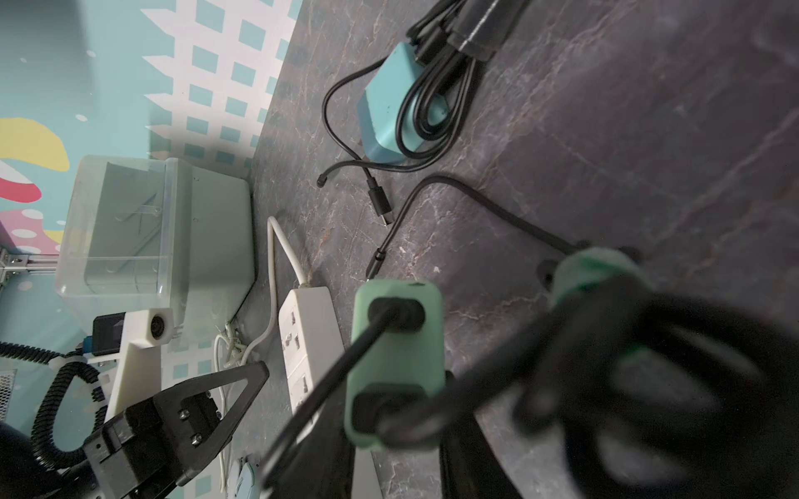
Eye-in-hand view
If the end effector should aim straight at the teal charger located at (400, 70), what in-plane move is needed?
right: 0.3 cm; up: 9.7 cm
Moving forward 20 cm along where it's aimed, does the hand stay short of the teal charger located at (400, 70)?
no
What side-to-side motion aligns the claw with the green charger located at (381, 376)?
left: 0.4 cm
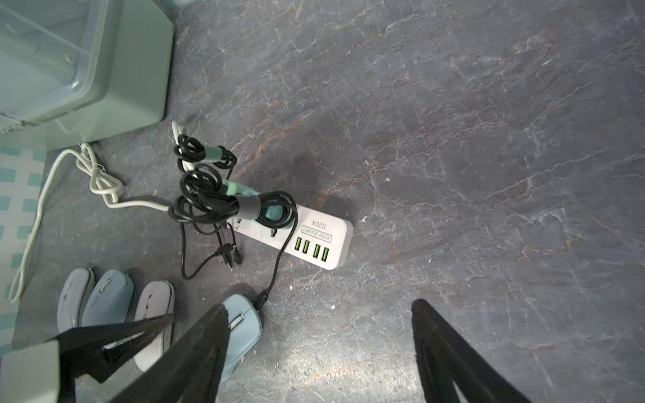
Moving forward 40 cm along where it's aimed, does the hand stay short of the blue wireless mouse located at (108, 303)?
no
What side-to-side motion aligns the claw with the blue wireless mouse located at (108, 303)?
left: 30.7 cm
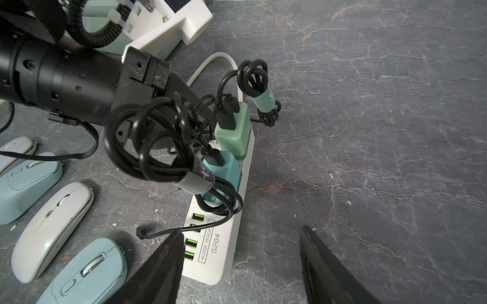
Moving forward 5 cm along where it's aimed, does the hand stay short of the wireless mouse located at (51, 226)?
yes
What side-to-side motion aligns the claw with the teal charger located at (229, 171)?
left: 0.9 cm
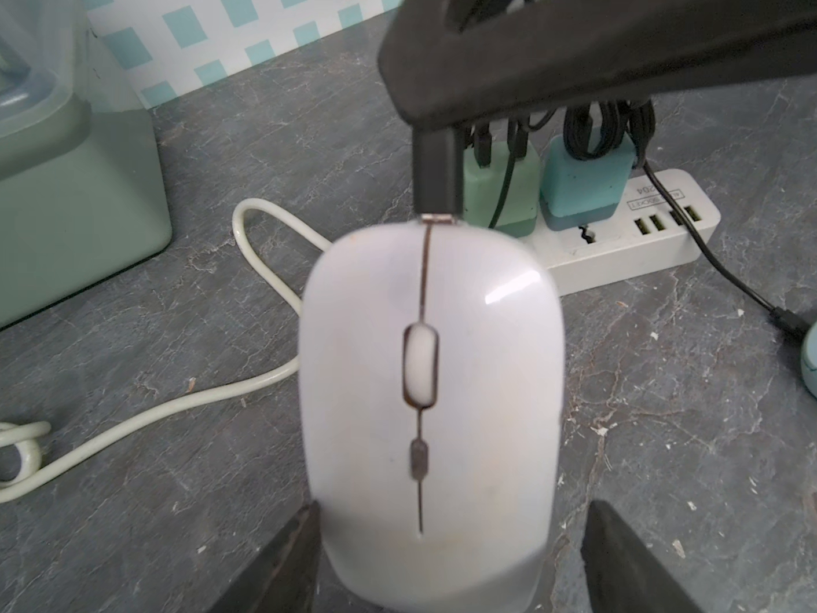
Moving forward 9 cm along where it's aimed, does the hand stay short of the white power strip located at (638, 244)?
yes
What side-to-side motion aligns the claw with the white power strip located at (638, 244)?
right: 10.7 cm
